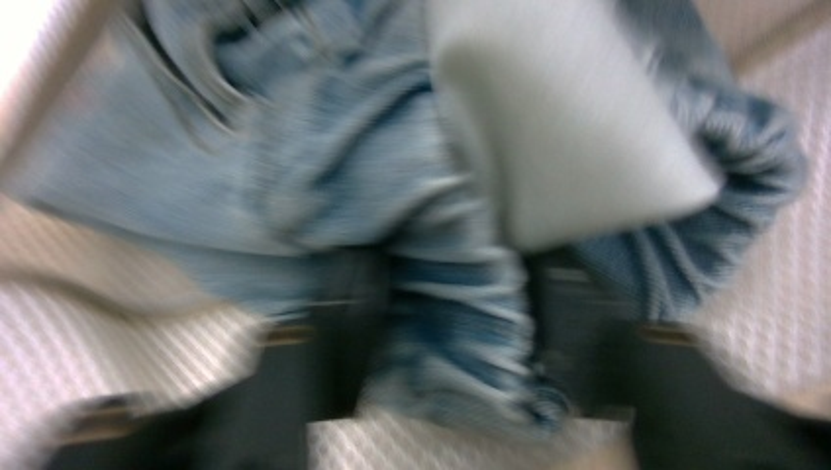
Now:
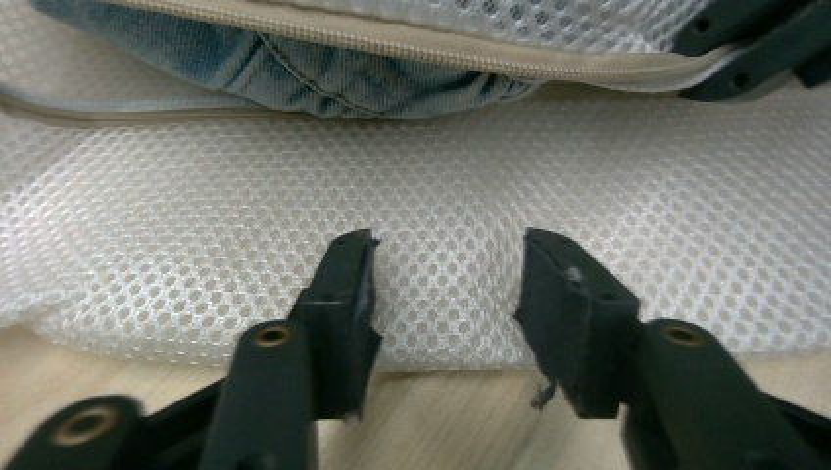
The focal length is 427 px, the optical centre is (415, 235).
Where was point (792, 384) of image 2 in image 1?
out of view
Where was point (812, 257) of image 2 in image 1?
out of view
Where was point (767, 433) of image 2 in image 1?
on the gripper
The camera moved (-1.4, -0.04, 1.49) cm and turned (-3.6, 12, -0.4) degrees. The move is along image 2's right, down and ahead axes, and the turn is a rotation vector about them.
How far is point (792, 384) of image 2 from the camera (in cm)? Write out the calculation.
Same point in image 1: out of view, so can't triangulate
Depth ≈ 9.3 cm
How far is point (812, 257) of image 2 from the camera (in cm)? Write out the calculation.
Same point in image 1: out of view, so can't triangulate
Depth ≈ 10.1 cm
